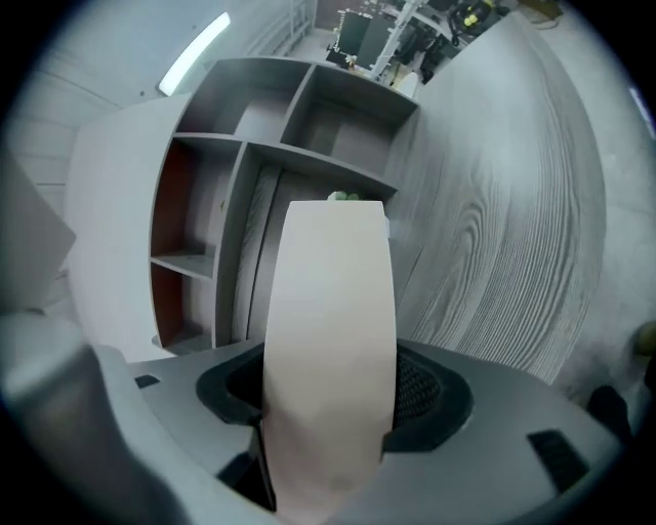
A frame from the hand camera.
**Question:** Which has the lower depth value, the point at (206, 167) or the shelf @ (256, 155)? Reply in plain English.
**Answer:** The shelf @ (256, 155) is the nearer one.

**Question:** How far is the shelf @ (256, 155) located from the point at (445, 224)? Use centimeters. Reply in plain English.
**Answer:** Roughly 38.9 centimeters.

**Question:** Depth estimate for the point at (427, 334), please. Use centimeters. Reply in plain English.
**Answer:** I'd estimate 15.6 centimeters.

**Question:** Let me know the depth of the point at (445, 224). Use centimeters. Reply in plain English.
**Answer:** 16.7 centimeters.

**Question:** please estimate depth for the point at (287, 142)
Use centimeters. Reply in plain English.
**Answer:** I'd estimate 29.1 centimeters.

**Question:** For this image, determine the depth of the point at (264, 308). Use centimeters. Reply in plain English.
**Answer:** 45.6 centimeters from the camera.

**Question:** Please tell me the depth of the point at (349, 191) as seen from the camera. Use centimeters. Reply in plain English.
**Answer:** Roughly 41.2 centimeters.

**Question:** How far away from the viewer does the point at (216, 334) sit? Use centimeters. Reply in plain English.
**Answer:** About 33.1 centimeters from the camera.

